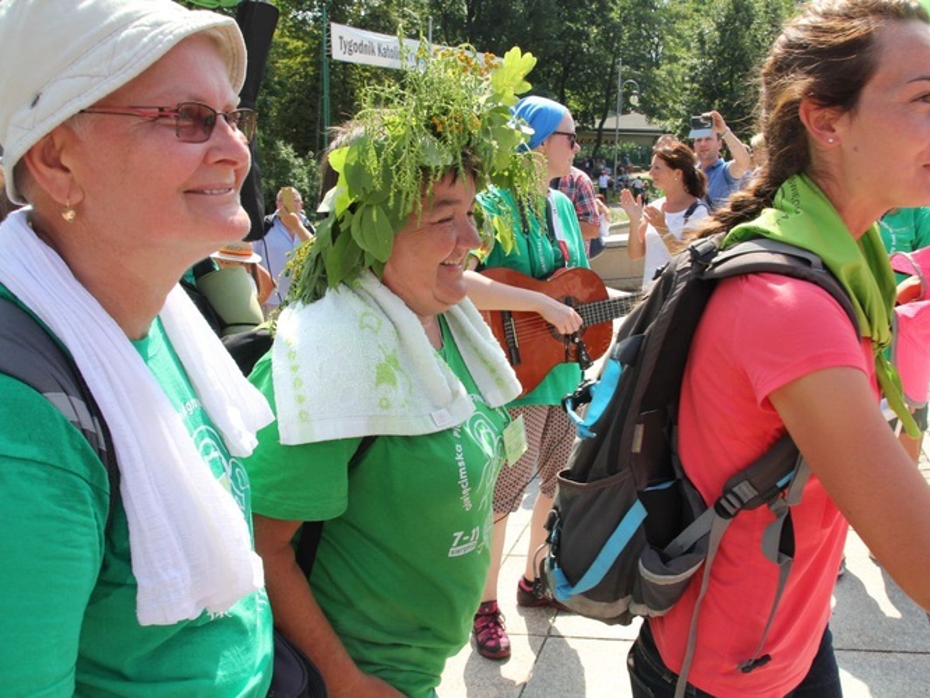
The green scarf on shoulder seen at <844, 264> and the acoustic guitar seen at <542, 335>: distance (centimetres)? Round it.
146 centimetres.
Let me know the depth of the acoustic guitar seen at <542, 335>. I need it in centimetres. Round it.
304 centimetres.
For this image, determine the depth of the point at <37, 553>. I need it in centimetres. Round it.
131 centimetres.
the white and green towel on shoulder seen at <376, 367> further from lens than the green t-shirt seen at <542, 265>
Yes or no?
No.
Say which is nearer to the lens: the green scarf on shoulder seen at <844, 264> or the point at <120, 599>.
The point at <120, 599>.
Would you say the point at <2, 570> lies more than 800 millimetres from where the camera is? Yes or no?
Yes.
